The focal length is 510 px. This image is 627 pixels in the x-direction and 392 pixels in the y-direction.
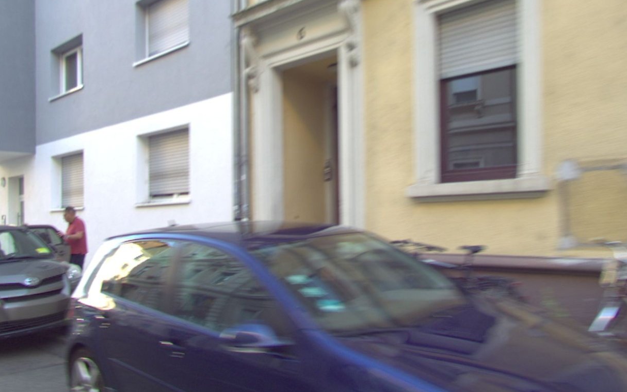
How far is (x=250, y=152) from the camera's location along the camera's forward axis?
26.6ft

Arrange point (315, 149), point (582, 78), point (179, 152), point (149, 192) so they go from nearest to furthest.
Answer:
point (582, 78) → point (315, 149) → point (179, 152) → point (149, 192)

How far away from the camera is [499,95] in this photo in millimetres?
10289

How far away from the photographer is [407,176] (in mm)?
6336

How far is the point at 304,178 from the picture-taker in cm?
844

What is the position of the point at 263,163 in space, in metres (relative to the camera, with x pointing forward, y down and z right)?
(7.87, -0.48, -0.77)

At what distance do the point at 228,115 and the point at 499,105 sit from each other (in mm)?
5385

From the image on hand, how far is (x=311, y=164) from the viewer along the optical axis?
862 cm

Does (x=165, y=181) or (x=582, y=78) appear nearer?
(x=582, y=78)

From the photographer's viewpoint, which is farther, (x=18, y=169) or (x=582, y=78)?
(x=18, y=169)

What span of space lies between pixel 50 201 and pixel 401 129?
10005mm

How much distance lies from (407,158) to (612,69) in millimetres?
2263

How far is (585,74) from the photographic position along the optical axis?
5114 millimetres

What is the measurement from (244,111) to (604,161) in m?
5.03

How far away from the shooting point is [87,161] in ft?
37.8

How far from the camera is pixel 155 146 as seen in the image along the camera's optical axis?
10.2 m

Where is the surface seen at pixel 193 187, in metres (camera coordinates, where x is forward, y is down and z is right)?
(8.89, -0.15, -2.09)

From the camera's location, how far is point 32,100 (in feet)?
43.9

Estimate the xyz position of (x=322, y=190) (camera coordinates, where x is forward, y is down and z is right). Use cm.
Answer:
(877, -9, 14)

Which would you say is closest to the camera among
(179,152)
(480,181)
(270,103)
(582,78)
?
(582,78)

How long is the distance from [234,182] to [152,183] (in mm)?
2802

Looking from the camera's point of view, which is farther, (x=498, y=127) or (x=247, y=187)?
(x=498, y=127)

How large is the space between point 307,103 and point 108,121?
4876 mm
